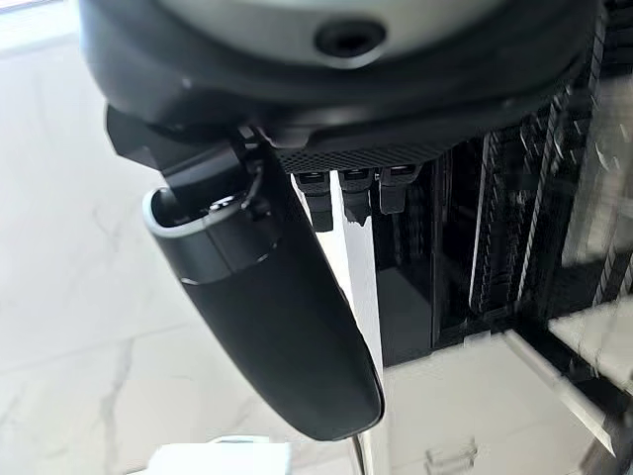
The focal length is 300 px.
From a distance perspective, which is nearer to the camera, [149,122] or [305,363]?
[149,122]

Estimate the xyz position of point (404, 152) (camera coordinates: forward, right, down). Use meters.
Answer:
(0.082, 0.024, -0.026)

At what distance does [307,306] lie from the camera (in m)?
0.074

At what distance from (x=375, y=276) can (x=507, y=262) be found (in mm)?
235

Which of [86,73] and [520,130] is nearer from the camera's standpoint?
[520,130]

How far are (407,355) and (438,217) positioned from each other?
27.0cm

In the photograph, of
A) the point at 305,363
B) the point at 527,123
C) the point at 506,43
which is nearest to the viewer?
the point at 506,43

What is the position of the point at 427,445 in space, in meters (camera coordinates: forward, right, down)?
(0.725, 0.269, 0.475)

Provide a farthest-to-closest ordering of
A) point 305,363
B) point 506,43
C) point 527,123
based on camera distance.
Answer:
point 527,123
point 305,363
point 506,43

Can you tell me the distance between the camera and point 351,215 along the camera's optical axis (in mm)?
174

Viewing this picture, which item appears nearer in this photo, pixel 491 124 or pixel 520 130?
pixel 491 124

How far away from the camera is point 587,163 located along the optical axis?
1.423ft

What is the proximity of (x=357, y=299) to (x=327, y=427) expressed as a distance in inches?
13.09

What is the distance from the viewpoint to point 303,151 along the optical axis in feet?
0.241

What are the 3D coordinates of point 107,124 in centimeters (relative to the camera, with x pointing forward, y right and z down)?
(5.5, -3.9, -2.3)

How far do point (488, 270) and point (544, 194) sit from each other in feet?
0.456

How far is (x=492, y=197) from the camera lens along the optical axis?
0.429m

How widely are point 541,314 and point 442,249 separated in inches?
11.47

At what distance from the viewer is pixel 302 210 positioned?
0.072 meters

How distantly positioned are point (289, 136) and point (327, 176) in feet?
0.237

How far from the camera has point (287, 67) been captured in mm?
46

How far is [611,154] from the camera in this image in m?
0.430

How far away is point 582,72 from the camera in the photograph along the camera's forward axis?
0.368 m
